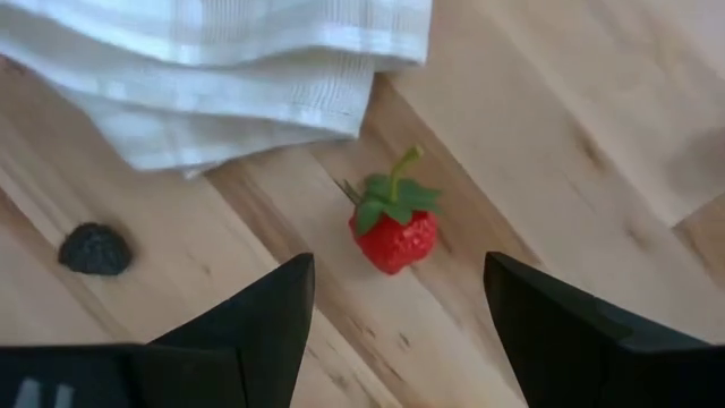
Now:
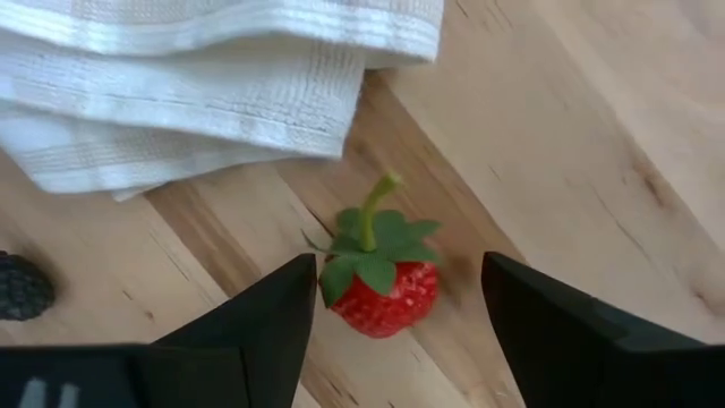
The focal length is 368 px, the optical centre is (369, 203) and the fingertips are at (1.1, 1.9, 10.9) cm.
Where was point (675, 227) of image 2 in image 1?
[609, 182]
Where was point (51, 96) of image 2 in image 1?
[152, 97]
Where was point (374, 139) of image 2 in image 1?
[381, 124]
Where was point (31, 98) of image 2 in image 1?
[137, 98]
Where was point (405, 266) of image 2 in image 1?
[417, 214]
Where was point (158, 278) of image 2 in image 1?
[214, 240]
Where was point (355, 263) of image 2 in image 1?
[381, 208]
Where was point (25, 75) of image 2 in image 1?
[134, 82]
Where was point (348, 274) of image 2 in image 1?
[375, 215]
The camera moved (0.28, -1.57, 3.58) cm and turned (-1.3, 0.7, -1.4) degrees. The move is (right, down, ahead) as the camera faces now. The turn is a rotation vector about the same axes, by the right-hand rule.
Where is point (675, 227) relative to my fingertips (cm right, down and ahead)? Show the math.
In image 1: (609, 182)
Lens distortion: small
Without the rotation = (609, 182) rotated by (1.3, -0.7, 1.4) degrees = (604, 180)
Parallax in x = 604 − 675 = -71 px
Pixels from centre = 604 − 369 = 235 px
Depth = (focal length × move right − pixels from centre × move ahead) ÷ parallax = (368 × 0.28 − 235 × 3.58) ÷ (-71) = (103.04 − 841.3) ÷ (-71) = -738.26 ÷ (-71) = 10.4 cm
Right of the camera ≈ 8.8 cm
Down from the camera ≈ 0.7 cm
Offset = (right, down, depth) − fingertips = (8.8, 0.7, 10.4) − (1.1, 1.9, 10.9) = (7.7, -1.2, -0.5) cm
Is that point where the fingertips would close? no
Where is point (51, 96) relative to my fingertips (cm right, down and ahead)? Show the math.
In image 1: (152, 97)
Lens distortion: small
Without the rotation = (152, 97) rotated by (1.3, -0.7, 1.4) degrees = (147, 82)
Parallax in x = 147 − 51 = 96 px
Pixels from centre = 147 − 369 = -222 px
Depth = (focal length × move right − pixels from centre × move ahead) ÷ parallax = (368 × 0.28 − (-222) × 3.58) ÷ 96 = (103.04 − (-794.76)) ÷ 96 = 897.8 ÷ 96 = 9.4 cm
Right of the camera = (x − centre x) × depth ÷ focal length = (51 − 369) × 9.4 ÷ 368 = -8.1 cm
Down from the camera = (y − centre y) × depth ÷ focal length = (96 − 203) × 9.4 ÷ 368 = -2.7 cm
Offset = (right, down, depth) − fingertips = (-8.1, -2.7, 9.4) − (1.1, 1.9, 10.9) = (-9.2, -4.6, -1.5) cm
Is that point where the fingertips would close? no
